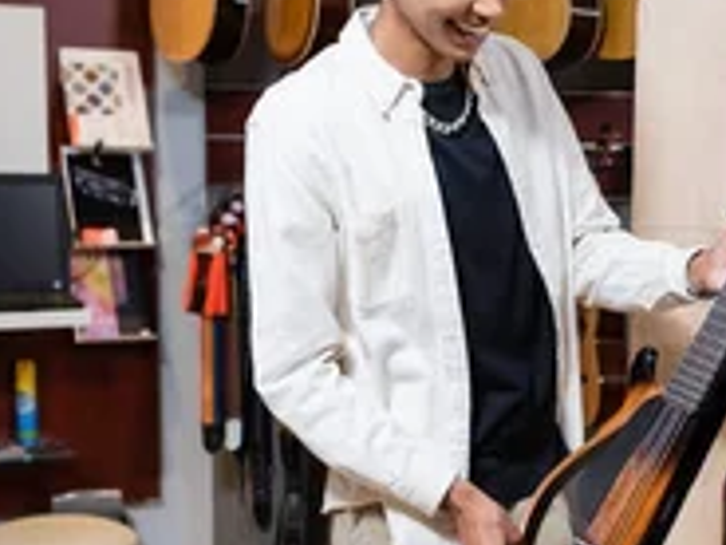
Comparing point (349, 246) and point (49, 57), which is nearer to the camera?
point (349, 246)

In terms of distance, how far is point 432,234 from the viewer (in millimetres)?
1545

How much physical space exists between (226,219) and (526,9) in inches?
35.4

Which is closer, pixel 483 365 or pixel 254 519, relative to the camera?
pixel 483 365

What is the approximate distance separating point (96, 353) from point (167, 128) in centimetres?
60

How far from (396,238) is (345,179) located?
0.09 meters

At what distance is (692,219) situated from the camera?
2020mm

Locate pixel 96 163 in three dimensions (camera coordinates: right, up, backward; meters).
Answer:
(-0.63, 0.27, -3.48)

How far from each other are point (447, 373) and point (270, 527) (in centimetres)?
206

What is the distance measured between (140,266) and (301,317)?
216 cm

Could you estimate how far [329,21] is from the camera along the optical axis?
3.14 m

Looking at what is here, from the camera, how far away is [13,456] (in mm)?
3441

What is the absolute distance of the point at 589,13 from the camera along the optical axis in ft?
9.46

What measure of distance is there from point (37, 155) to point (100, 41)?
0.32 meters

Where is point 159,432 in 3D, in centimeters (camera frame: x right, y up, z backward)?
(-52, -42, -375)

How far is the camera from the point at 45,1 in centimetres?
341

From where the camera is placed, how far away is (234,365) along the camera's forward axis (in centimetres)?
339

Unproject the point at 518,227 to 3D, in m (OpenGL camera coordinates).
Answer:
(0.19, 0.05, -1.62)

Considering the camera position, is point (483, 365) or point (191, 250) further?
point (191, 250)

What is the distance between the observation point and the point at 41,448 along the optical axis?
351cm

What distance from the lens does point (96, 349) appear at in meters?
3.64
